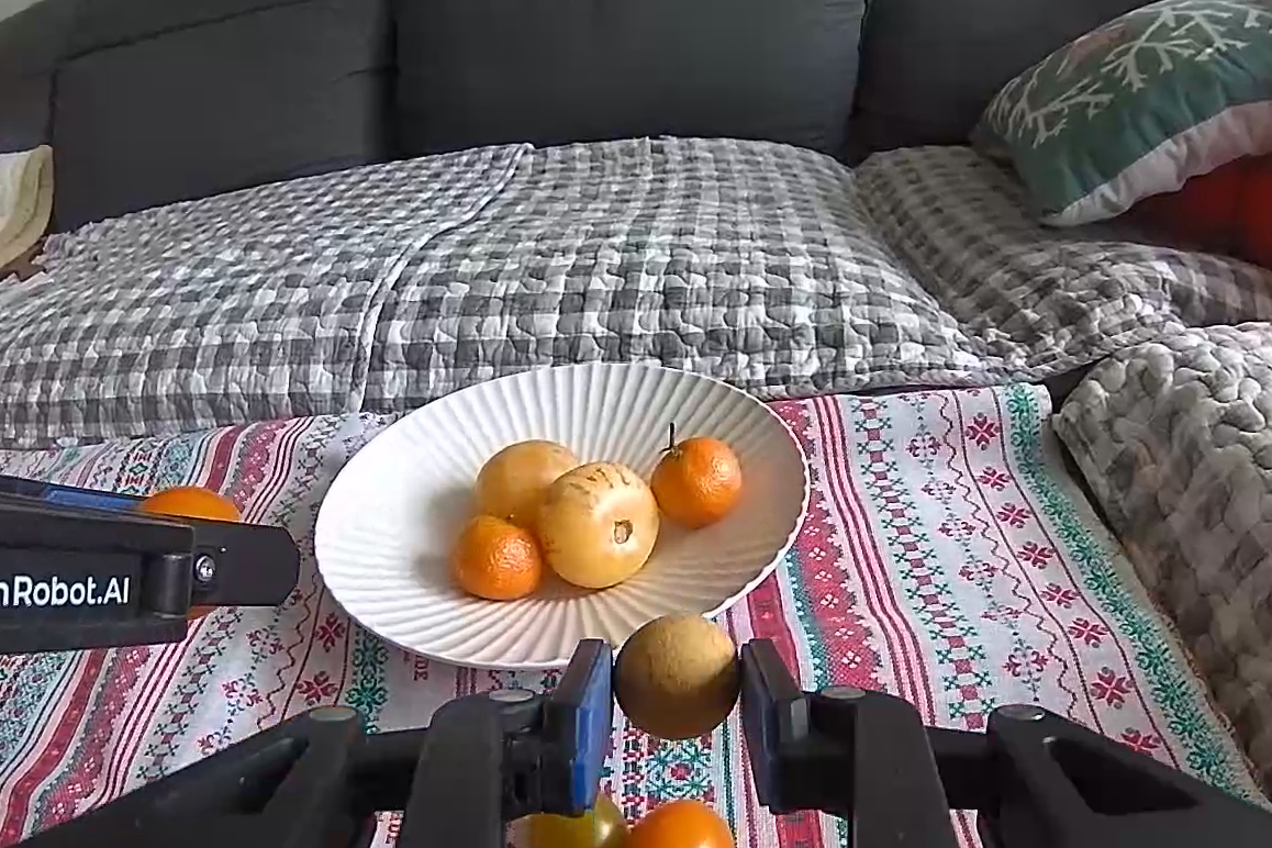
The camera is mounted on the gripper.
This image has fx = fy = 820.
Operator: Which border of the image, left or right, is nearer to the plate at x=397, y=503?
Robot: left
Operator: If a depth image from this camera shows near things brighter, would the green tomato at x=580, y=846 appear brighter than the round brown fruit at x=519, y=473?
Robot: yes
